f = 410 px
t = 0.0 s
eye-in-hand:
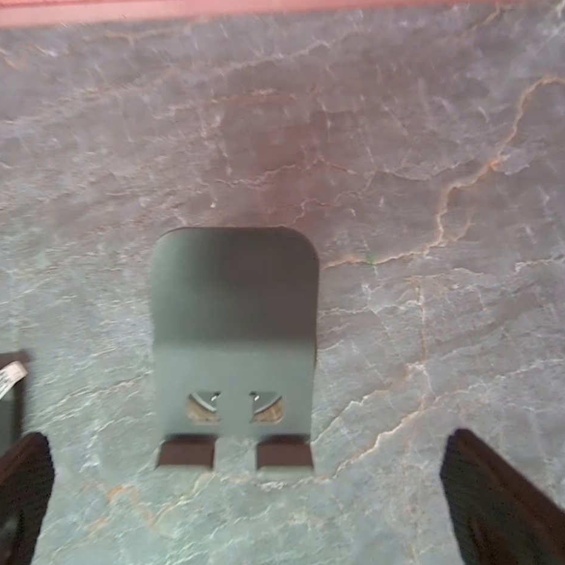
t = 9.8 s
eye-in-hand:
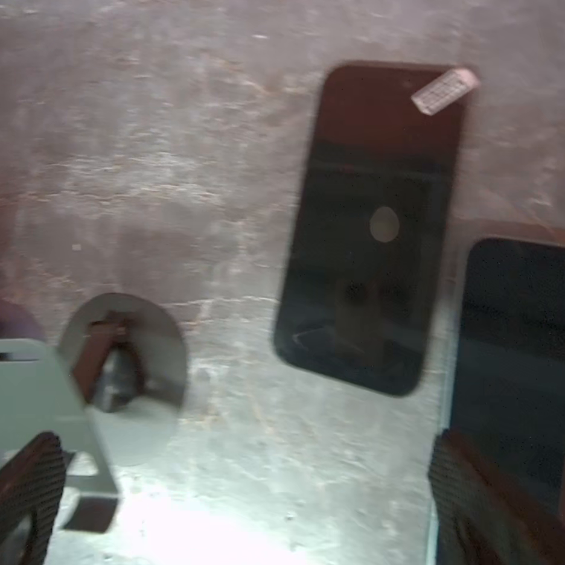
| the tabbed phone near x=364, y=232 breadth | 71 millimetres |
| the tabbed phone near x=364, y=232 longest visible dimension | 149 millimetres |
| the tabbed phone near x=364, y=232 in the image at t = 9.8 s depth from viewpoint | 199 millimetres |
